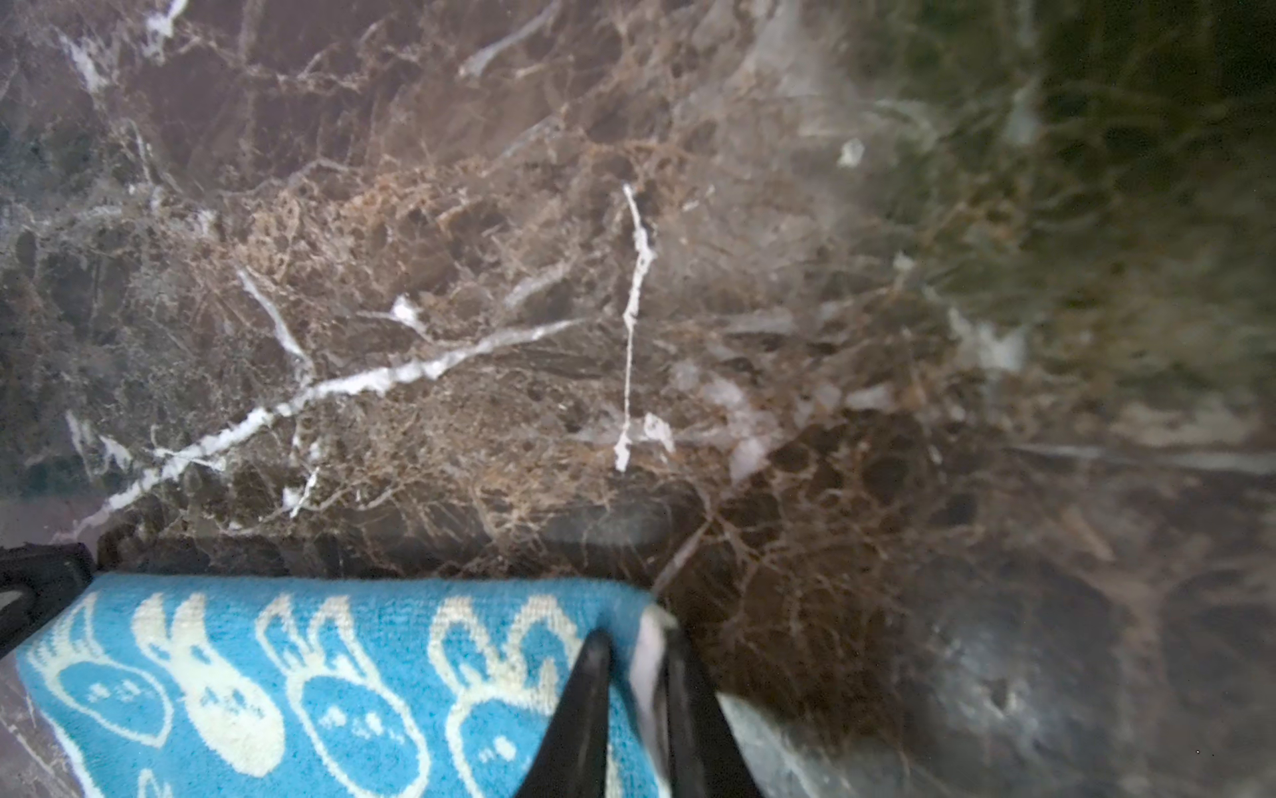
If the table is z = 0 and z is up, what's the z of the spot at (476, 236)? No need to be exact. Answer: approx. 0cm
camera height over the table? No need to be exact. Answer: approx. 9cm
